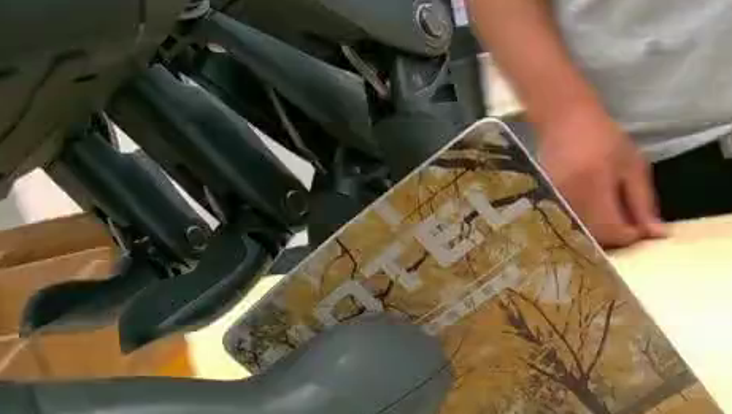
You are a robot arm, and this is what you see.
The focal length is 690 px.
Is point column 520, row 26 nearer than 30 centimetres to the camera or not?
No
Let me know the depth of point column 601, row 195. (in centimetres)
48.6 centimetres
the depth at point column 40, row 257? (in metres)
0.366 metres
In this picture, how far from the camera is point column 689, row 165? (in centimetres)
52.7 centimetres
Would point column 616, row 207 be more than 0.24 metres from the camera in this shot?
Yes
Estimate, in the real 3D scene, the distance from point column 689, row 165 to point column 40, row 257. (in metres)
0.457 metres
